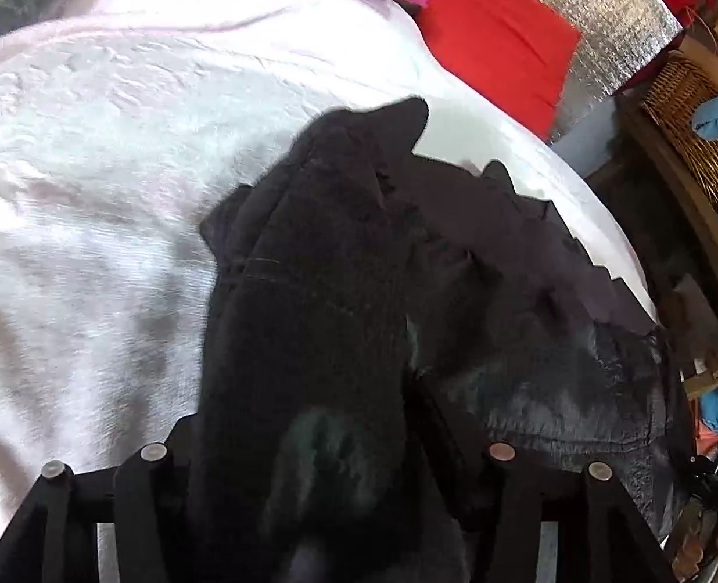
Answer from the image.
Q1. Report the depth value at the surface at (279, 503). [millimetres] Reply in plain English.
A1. The z-distance from the camera to the surface at (279, 503) is 70 millimetres.

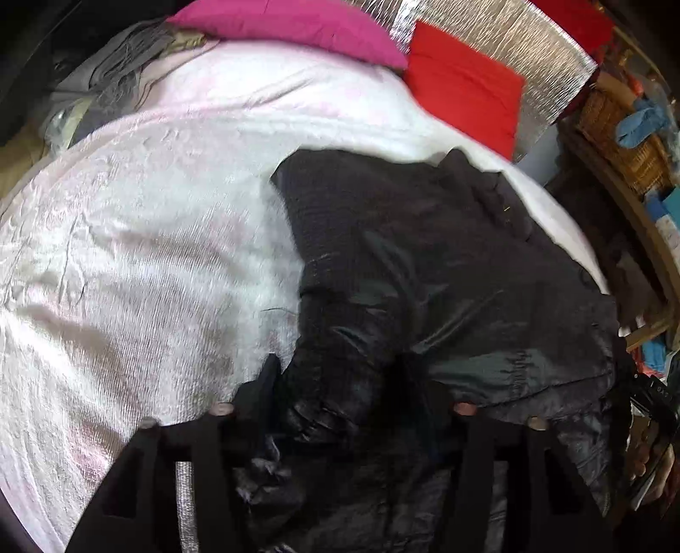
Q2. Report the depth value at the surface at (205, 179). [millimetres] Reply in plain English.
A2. The z-distance from the camera to the surface at (205, 179) is 194 millimetres.

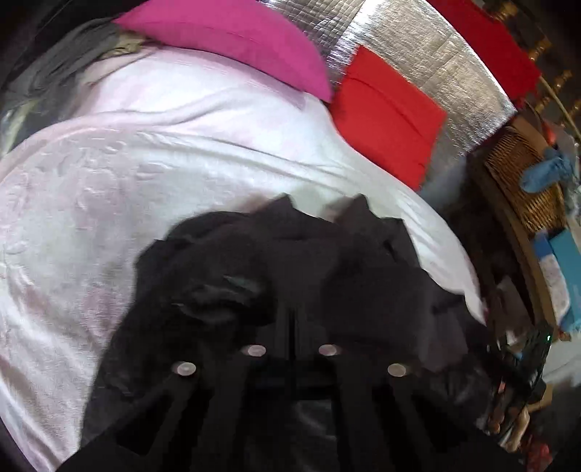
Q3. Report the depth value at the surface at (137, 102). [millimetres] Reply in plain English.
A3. The z-distance from the camera to the surface at (137, 102) is 236 millimetres.

